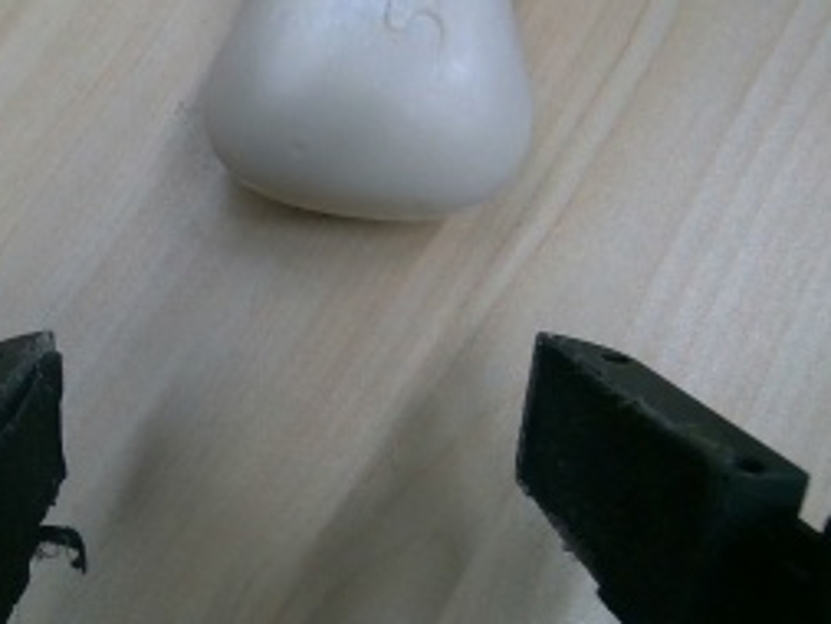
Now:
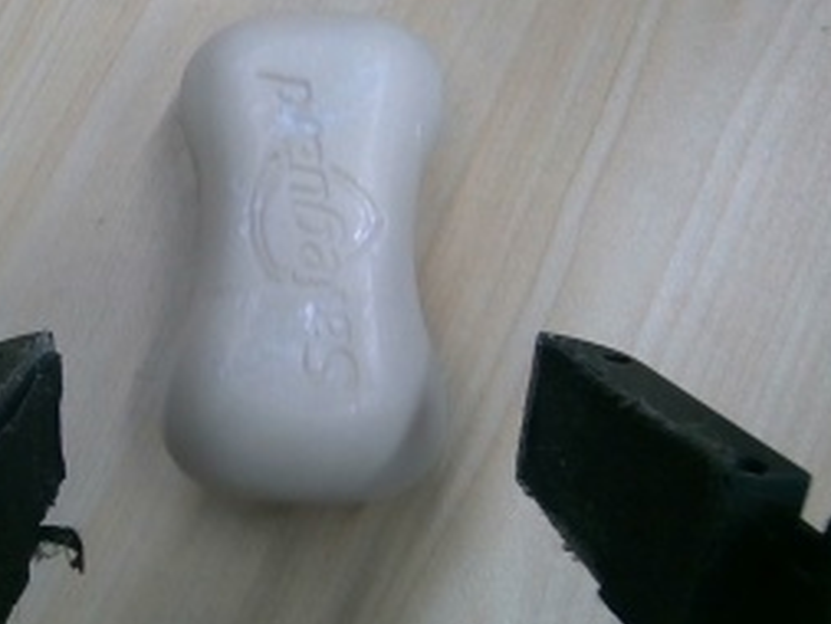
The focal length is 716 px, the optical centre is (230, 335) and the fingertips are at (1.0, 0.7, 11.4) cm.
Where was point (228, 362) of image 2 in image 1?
[297, 12]
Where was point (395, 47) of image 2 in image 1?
out of view
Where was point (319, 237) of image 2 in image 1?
out of view
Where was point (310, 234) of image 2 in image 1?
out of view
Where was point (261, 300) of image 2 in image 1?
out of view
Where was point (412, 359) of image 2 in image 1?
[503, 37]
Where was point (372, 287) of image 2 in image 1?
out of view
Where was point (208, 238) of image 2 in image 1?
out of view
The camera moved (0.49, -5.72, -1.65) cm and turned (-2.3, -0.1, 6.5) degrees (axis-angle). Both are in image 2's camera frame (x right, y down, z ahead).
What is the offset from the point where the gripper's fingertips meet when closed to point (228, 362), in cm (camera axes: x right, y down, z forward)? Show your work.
Same point in image 1: (297, 12)
Lens distortion: small
Corrected for the turn = (297, 12) rotated by (2.3, 0.1, -6.5) degrees = (260, -29)
Shift in y = -29 − 362 = -391 px
Pixels from centre = -29 − 335 = -364 px
Depth = (focal length × move down − pixels from centre × move ahead) / shift = (716 × (-5.72) − (-364) × (-1.65)) / (-391) = (-4095.52 − 600.6) / (-391) = -4696.12 / (-391) = 12.0 cm
Right of the camera = (x − centre x) × depth / focal length = (228 − 230) × 12.0 / 716 = 0.0 cm
Down from the camera = (y − centre y) × depth / focal length = (362 − 335) × 12.0 / 716 = 0.5 cm
From the fingertips = (right, down, depth) − fingertips = (0.0, 0.5, 12.0) − (1.0, 0.7, 11.4) = (-1.0, -0.2, 0.6) cm
Between the fingers? maybe
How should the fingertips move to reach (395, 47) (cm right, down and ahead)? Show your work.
Same point in image 1: out of view, so can't triangulate
Estimated depth ≈ 12.9 cm
Right of the camera = (x − centre x) × depth / focal length = (395 − 230) × 12.9 / 716 = 3.0 cm
Down from the camera = (y − centre y) × depth / focal length = (47 − 335) × 12.9 / 716 = -5.2 cm
From the fingertips = (right, down, depth) − fingertips = (3.0, -5.2, 12.9) − (1.0, 0.7, 11.4) = (2.0, -5.9, 1.5) cm
Between the fingers? no
